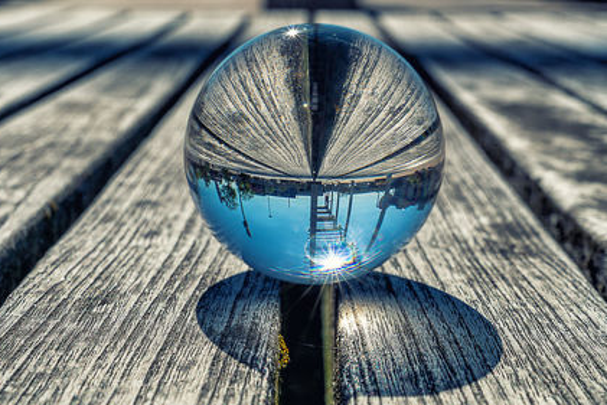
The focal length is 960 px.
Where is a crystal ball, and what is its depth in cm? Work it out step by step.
Position in the image: (315, 152)
Edges: (303, 25), (326, 281)
Span in pixels = √((326 − 303)² + (281 − 25)²) = 257 px
True span ≈ 8.0 cm
Distance from the camera = focal length × true span / span in pixels = 960 × 8.0 / 257 = 29.9 cm
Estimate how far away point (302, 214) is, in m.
0.291
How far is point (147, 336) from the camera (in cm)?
29.3
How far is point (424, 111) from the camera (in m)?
0.305
